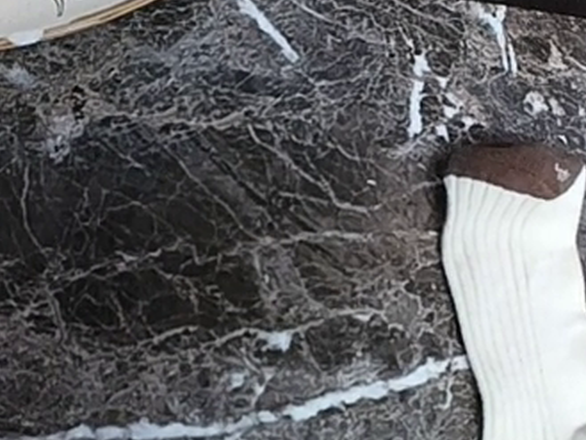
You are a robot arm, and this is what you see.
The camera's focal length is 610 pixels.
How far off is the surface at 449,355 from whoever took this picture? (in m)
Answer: About 0.223 m.
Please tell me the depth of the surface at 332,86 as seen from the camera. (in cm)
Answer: Its depth is about 22.6 cm.
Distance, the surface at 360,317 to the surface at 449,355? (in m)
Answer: Around 0.041 m.
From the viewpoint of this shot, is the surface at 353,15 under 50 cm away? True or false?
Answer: true
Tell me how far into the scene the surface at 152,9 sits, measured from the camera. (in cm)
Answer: Estimated at 20.4 cm.
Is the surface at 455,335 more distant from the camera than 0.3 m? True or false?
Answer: false
